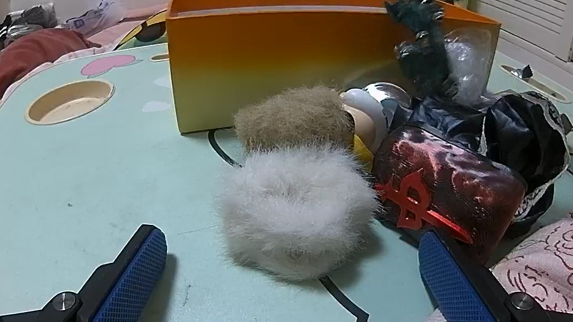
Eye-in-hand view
Which of these is closer to the viewer: the white fur ball at pixel <298, 215> or the mint table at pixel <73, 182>?
Looks like the white fur ball.
Measure the width of the white fur ball at pixel <298, 215> from the image. I need it in m.
Just about 0.052 m.
Is the orange box or the dark red pouch the nearer one?
The dark red pouch sits closer.
Between the black cloth and the brown fur ball at pixel <293, 119>, what's closest to the camera?
It looks like the black cloth is nearer.
